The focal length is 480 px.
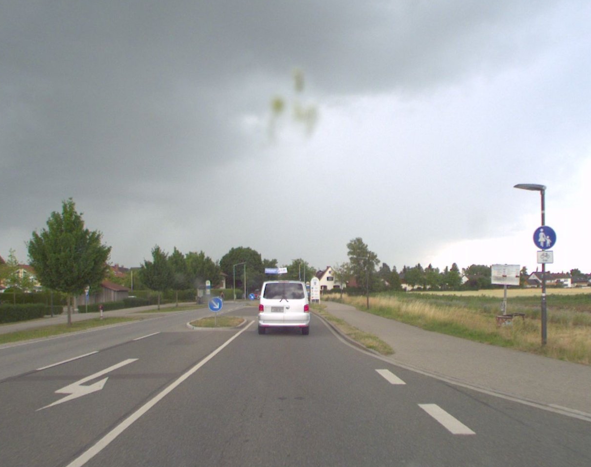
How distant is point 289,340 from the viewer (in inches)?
621

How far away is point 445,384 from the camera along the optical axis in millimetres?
7590

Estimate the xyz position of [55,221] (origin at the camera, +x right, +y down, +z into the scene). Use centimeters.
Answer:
(-1420, -59, 2808)

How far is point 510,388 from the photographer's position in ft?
24.0

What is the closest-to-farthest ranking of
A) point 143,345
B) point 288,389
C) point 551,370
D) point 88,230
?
point 288,389, point 551,370, point 143,345, point 88,230

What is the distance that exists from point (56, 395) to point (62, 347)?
24.5 feet

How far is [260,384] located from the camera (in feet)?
24.9

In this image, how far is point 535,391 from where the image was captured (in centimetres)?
710

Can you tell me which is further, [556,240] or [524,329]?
[524,329]

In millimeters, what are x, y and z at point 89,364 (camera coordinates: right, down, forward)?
(-4568, 2877, 10196)

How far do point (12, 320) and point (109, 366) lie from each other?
1059 inches

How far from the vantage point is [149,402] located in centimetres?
631

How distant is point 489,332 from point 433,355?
4891 millimetres

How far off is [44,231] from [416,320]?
2166cm

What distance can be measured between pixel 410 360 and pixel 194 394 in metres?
5.39

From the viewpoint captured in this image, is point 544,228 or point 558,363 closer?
point 558,363

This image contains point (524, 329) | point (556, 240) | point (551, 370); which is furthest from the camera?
point (524, 329)

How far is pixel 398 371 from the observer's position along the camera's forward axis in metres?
9.06

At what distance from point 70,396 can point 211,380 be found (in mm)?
2233

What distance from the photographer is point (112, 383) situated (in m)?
7.86

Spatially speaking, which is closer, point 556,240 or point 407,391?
point 407,391

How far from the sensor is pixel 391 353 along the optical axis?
11.6 metres

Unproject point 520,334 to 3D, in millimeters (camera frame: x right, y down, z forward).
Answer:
(6911, 3096, 14472)
